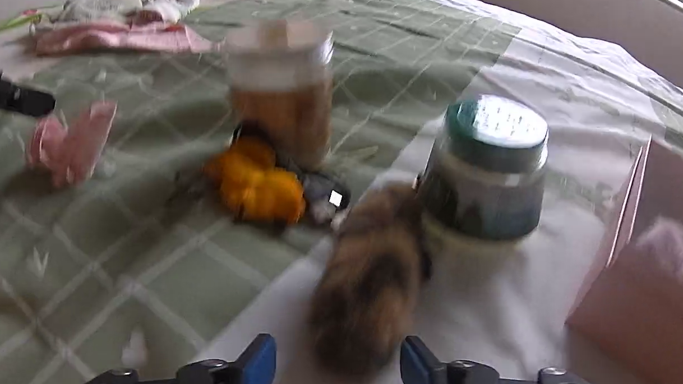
To reach the orange soft toy at (x=258, y=186), the pink box at (x=668, y=304) would have to move horizontally in the image, toward the left.
direction to move the brown furry toy at (x=365, y=282) to reach the pink box at (x=668, y=304), left or right: right
The vertical direction in the picture that takes the green-lidded jar at (x=491, y=170) to the brown furry toy at (x=365, y=282) is down.
